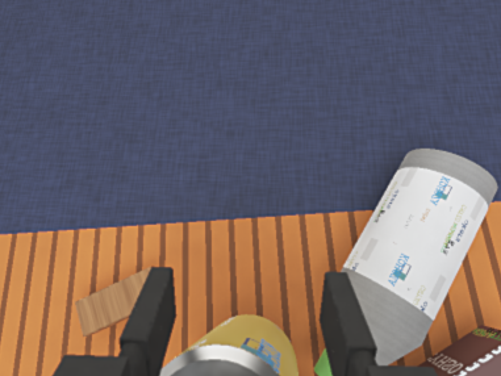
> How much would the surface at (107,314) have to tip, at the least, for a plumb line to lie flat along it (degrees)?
89 deg
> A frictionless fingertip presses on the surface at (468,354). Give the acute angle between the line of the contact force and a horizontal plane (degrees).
0 deg
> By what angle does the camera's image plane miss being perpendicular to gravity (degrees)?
15 deg
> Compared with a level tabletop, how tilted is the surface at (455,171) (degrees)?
7 deg
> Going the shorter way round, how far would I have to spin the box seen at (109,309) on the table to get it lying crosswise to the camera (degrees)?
24 deg
